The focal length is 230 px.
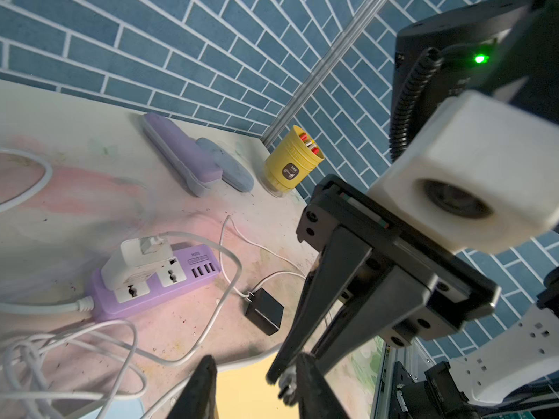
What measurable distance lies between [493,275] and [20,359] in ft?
2.950

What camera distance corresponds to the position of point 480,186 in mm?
66

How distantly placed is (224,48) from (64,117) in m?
0.329

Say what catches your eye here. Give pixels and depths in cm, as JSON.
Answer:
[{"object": "cup", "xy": [292, 162], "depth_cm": 60.1}, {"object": "purple strip", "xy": [142, 302], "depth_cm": 22.6}]

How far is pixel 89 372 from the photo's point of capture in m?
0.186

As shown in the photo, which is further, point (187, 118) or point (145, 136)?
point (187, 118)

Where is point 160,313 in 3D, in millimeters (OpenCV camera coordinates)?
(-142, 116, 260)

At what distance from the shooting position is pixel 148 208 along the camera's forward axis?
33.5cm

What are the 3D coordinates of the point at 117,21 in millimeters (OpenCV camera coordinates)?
(-245, -263, 345)

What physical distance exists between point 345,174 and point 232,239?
50.4 centimetres

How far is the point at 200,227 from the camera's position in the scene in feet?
1.271

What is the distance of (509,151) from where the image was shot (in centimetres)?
6.5

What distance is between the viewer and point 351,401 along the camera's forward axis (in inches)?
15.86

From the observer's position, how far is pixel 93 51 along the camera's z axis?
0.348 metres

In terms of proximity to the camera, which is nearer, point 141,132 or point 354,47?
point 141,132

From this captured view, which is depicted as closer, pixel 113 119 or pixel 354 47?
pixel 113 119

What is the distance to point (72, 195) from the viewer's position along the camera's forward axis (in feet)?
0.874

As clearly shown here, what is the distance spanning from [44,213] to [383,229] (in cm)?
33.0
